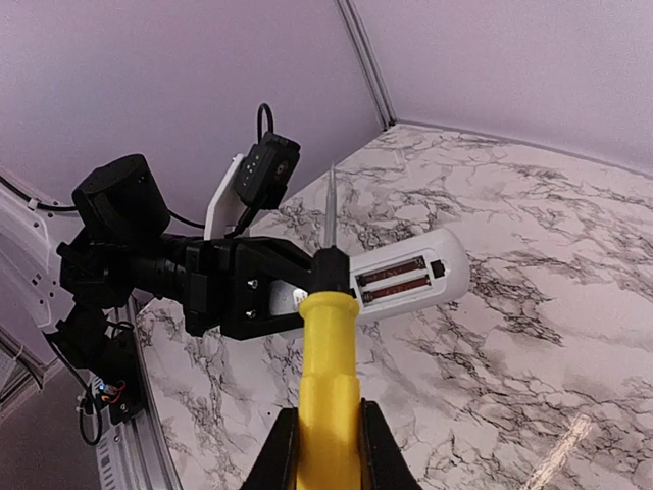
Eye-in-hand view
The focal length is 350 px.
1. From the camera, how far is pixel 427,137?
Pixel 427,137 sits about 26.6 inches away.
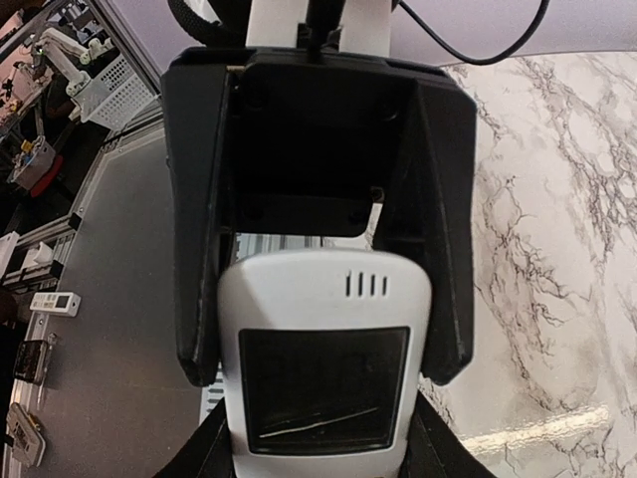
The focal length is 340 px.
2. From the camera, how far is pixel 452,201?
Pixel 452,201 sits about 3.0 inches away.
